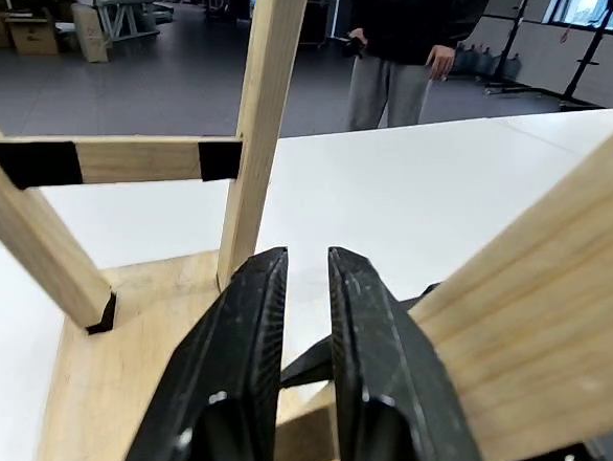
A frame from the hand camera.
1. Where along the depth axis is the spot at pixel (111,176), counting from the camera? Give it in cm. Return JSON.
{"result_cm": 18.3}
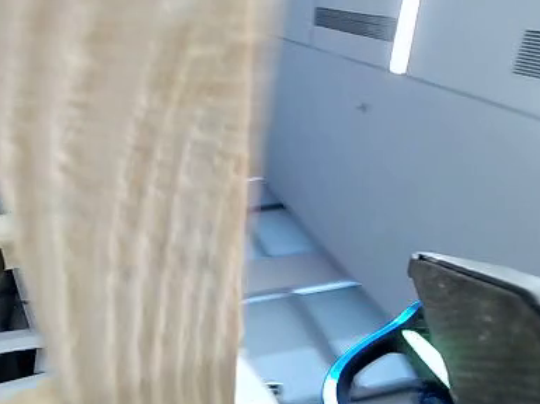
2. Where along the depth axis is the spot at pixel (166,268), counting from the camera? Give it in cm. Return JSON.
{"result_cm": 7.9}
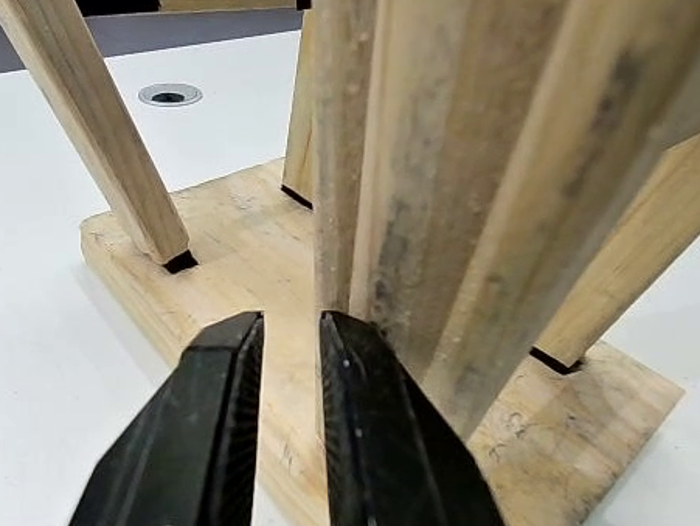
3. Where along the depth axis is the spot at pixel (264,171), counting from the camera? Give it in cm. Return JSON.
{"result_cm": 28.0}
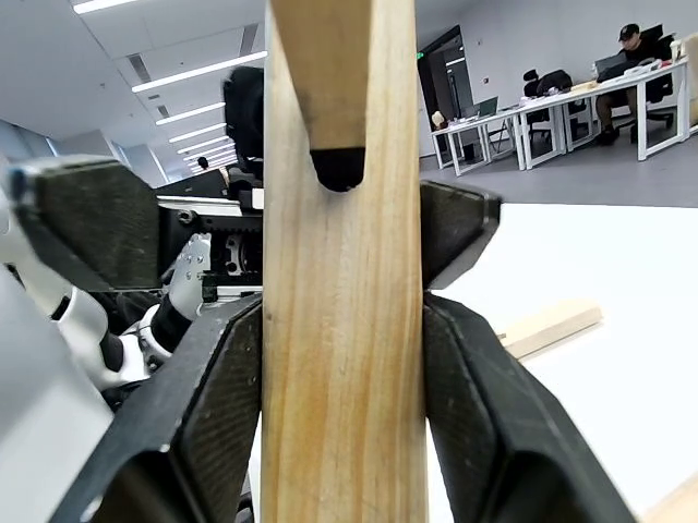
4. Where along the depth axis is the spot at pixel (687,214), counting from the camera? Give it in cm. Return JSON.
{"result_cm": 44.9}
